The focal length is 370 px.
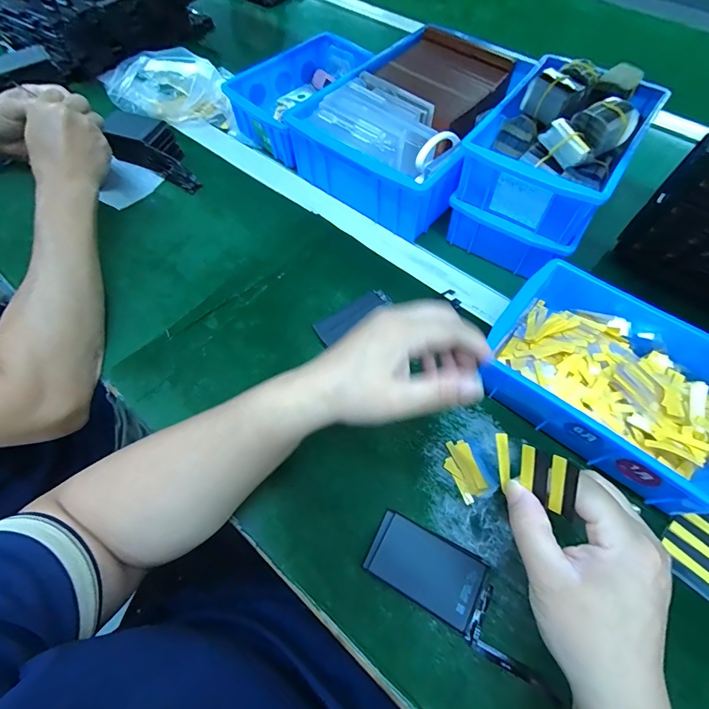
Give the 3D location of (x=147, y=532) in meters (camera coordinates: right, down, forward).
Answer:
(-0.140, 0.120, 0.252)

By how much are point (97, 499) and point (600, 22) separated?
101.8 centimetres

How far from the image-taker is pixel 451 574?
276mm

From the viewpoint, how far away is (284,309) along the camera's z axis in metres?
0.397

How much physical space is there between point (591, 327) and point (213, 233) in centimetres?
43.2

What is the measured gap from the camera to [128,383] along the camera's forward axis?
36.2 cm

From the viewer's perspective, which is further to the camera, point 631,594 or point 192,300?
point 192,300

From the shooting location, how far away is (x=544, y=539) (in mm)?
200

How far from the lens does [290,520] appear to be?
0.306 m

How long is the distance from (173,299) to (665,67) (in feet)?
2.884

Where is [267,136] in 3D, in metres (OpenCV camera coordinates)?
(-0.117, -0.294, 0.504)

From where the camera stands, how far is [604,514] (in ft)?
0.630

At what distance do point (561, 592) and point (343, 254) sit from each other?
35.5 cm

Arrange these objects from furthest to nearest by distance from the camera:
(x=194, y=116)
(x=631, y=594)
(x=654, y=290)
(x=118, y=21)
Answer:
(x=118, y=21), (x=194, y=116), (x=654, y=290), (x=631, y=594)

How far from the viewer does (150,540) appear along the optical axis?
0.255m

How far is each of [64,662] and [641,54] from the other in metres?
1.030

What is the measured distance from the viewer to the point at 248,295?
410 millimetres

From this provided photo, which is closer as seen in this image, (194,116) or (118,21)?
(194,116)

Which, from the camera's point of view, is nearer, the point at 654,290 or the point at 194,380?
the point at 194,380

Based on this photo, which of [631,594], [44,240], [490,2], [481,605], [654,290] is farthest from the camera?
[490,2]

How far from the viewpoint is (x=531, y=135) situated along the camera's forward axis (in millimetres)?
360

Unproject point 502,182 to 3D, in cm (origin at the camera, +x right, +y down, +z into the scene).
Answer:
(13.7, -16.0, 34.7)

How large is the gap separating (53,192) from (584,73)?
54.6cm
